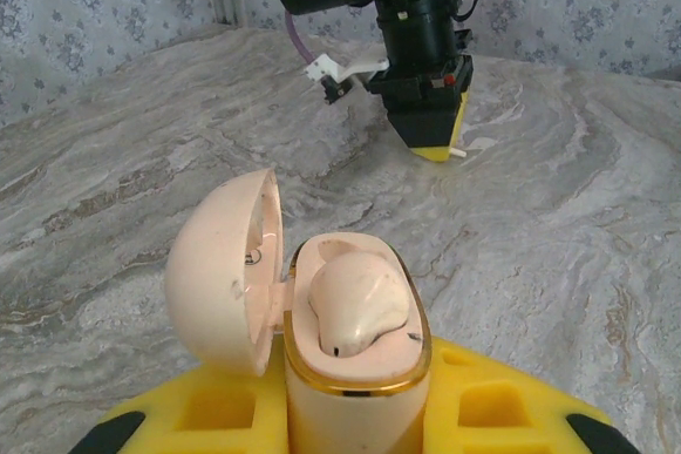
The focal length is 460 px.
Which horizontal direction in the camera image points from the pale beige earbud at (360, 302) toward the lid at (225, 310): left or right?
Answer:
Left
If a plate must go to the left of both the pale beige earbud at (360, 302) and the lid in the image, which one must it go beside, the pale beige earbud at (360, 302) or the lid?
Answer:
The lid
